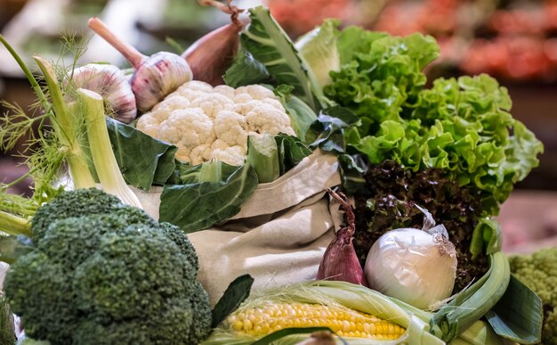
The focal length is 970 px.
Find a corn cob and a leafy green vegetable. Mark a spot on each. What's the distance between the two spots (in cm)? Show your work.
Corn cob: at (310, 318), depth: about 78.8 cm
Leafy green vegetable: at (430, 115), depth: about 104.3 cm
Difference in the image plane: about 22.6 cm
Depth difference = 104.3 - 78.8 = 25.5 cm
Distance = sqrt(difference in the image plane^2 + depth difference^2) = sqrt(22.6^2 + 25.5^2) = 34.1 cm
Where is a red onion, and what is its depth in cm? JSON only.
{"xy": [343, 251], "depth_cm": 85.4}
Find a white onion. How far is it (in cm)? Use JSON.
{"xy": [413, 266], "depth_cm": 85.6}
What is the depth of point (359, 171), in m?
0.956
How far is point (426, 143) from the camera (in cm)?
98.5
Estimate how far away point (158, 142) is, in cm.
88.8
